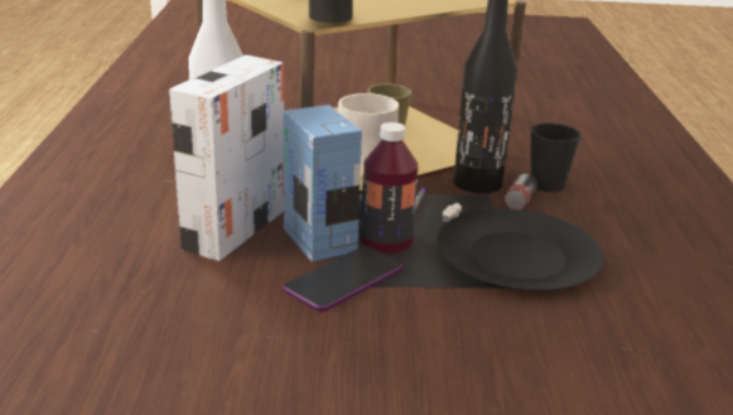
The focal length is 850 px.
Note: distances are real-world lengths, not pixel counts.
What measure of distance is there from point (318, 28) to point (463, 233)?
0.329 meters

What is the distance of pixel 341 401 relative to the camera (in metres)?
0.834

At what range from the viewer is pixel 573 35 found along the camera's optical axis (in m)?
2.120

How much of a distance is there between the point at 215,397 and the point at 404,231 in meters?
0.363

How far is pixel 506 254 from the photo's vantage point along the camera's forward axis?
110.5 centimetres

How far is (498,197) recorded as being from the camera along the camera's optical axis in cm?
126.8

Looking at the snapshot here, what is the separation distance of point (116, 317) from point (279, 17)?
45.8 cm

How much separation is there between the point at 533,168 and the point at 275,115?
1.357ft

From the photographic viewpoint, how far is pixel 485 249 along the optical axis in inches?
43.90

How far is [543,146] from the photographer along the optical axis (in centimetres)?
125.7

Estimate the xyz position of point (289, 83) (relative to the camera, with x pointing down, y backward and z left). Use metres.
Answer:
(-0.244, -1.697, 0.152)

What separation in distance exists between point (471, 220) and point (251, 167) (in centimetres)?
30.7

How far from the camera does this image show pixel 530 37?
209.1cm

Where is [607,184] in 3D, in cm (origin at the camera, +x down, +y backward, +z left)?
(-3.5, -132.5, -37.6)

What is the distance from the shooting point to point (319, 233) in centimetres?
106.3

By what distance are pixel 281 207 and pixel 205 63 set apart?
0.722 feet

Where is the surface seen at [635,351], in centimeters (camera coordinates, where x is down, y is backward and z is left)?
(15.8, -92.9, -29.6)

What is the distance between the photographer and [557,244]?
1.133 m
